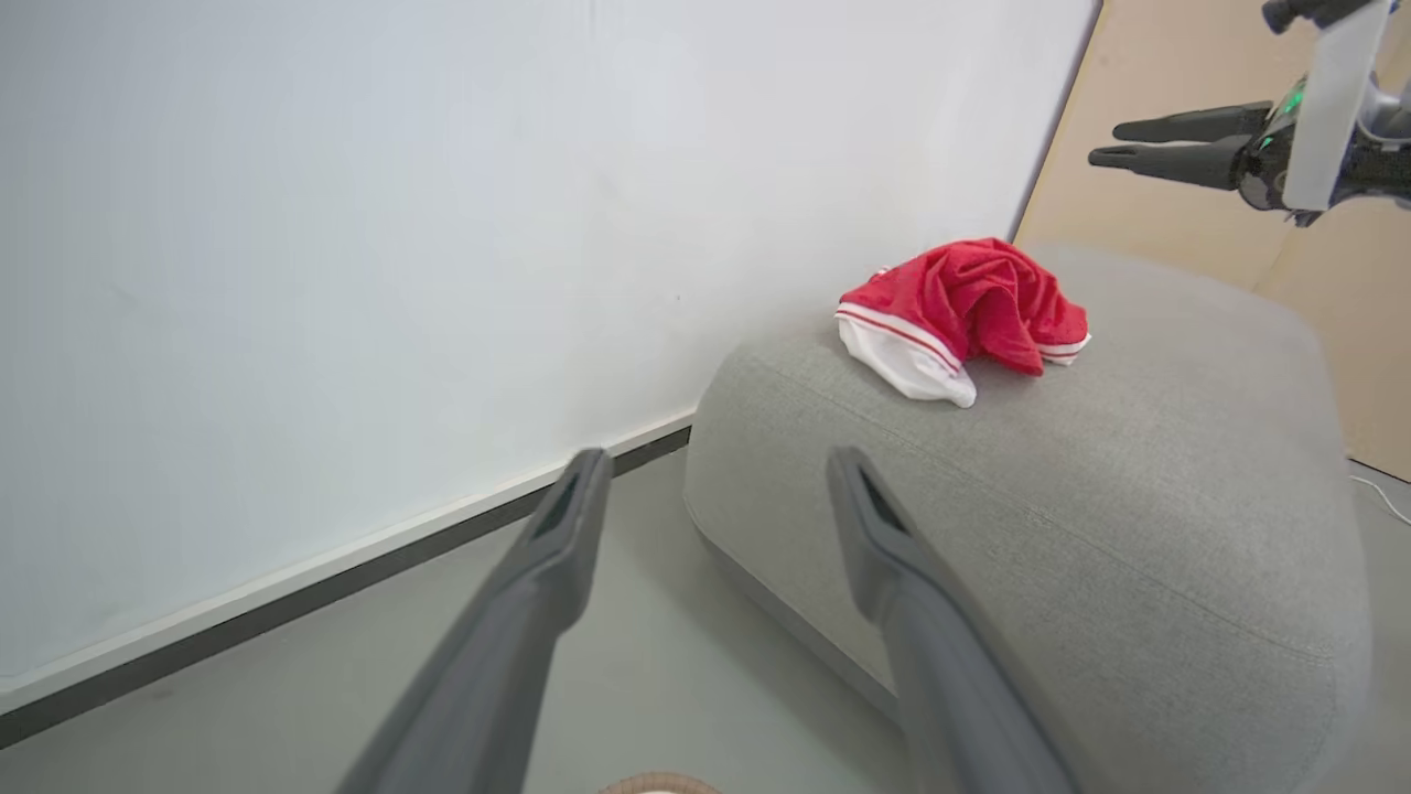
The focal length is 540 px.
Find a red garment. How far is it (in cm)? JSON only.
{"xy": [967, 301], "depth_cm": 44.4}
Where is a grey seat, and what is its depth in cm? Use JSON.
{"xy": [1129, 497], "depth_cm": 37.9}
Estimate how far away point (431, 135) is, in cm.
47.7
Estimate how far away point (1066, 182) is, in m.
1.393
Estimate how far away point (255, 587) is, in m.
0.546
